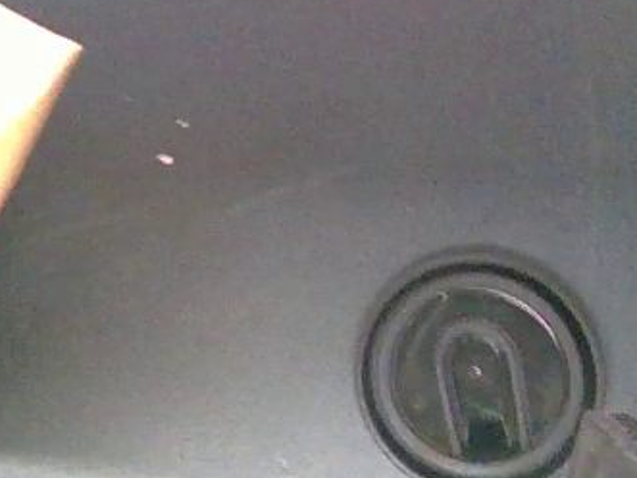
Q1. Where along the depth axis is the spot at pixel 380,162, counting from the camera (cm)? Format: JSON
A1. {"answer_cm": 31.5}

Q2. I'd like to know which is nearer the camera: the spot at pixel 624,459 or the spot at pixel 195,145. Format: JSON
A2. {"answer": "spot at pixel 624,459"}

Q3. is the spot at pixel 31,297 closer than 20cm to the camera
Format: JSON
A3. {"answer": false}

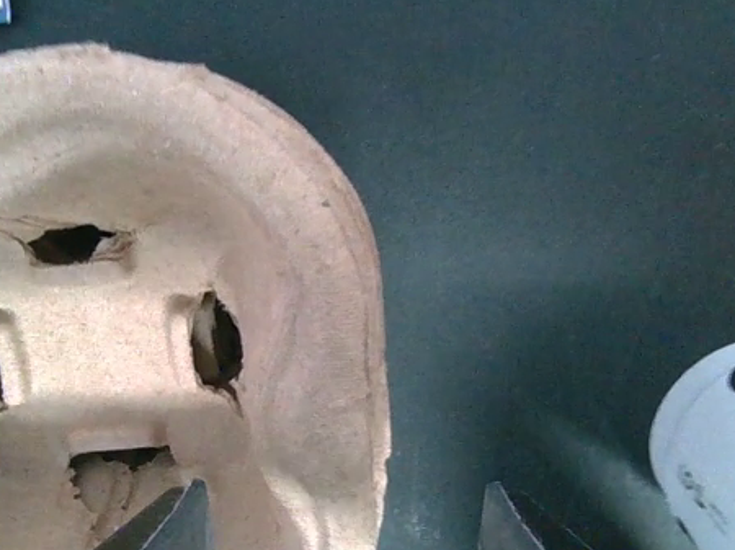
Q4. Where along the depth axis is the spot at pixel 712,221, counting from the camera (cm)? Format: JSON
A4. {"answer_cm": 17.1}

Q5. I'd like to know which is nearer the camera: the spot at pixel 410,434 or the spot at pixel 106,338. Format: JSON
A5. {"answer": "spot at pixel 106,338"}

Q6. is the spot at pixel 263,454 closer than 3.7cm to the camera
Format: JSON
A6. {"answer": false}

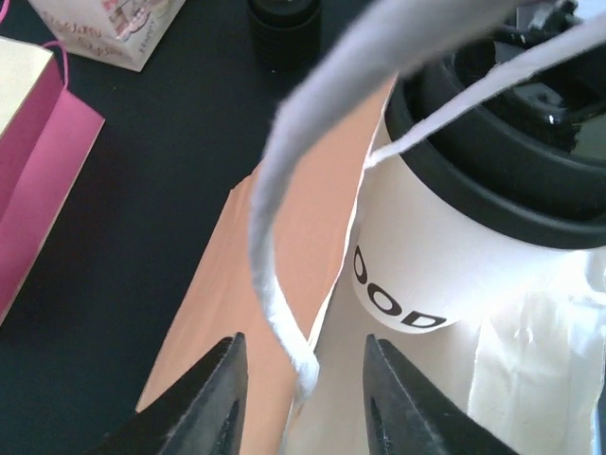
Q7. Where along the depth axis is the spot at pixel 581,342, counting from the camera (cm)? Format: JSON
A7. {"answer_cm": 34.9}

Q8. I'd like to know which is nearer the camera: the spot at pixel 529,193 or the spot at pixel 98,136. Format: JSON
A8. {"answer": "spot at pixel 529,193"}

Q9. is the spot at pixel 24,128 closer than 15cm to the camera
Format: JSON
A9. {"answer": false}

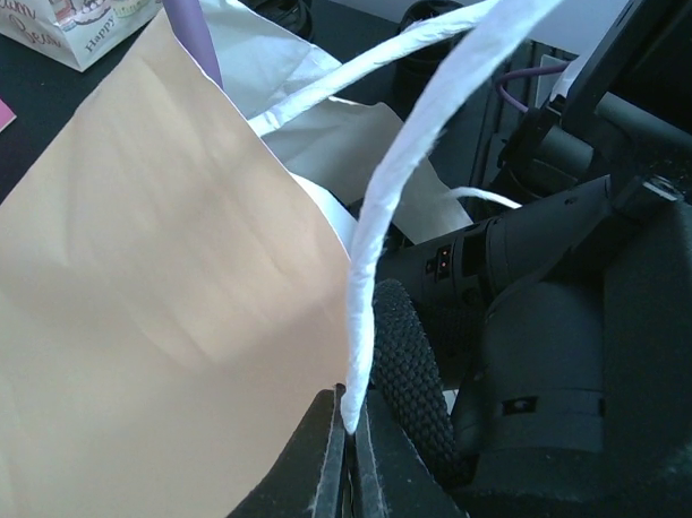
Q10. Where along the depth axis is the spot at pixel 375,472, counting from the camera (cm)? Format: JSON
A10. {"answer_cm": 5.9}

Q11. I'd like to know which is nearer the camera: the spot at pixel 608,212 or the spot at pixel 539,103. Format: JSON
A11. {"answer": "spot at pixel 608,212"}

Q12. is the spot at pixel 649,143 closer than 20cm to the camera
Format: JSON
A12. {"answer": true}

